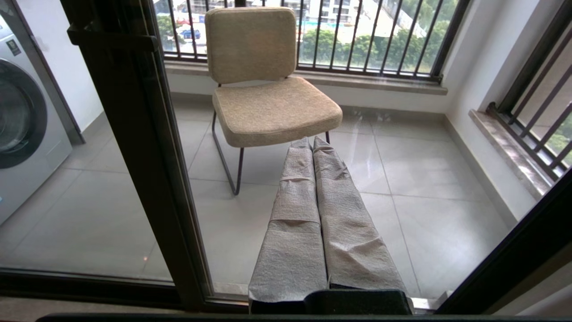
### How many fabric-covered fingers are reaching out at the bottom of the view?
There are two fingers.

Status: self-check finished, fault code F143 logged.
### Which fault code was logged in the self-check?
The fault code logged was F143.

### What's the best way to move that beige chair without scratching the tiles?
Lift it, don't drag it

### Depth ordering question: the surface at [113, 209] in front of the surface at [362, 176] relative to the camera? Format: JSON
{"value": true}

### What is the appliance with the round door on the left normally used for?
Washing clothes

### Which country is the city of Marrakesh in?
Morocco

